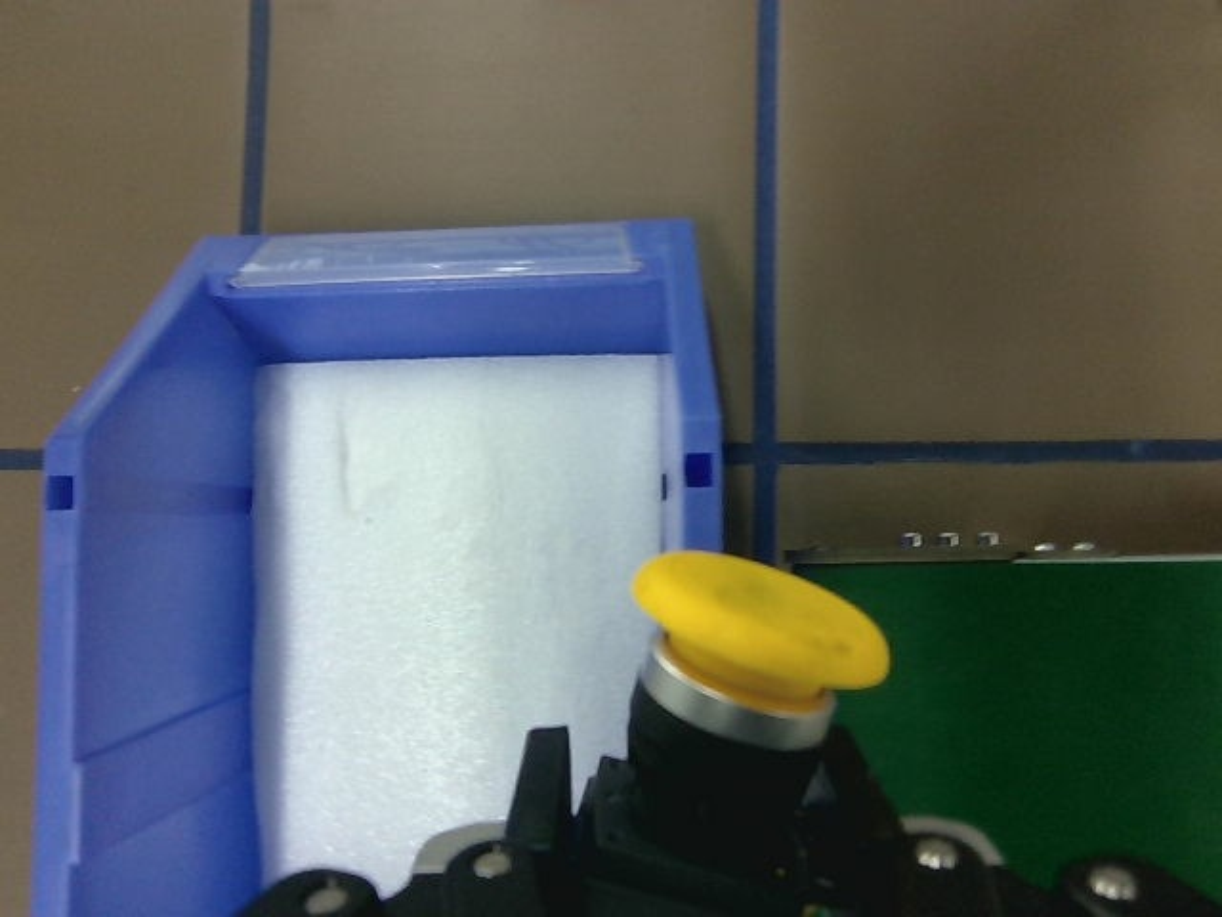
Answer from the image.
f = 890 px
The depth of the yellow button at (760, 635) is 130 mm.
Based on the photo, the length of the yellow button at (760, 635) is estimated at 39 mm.
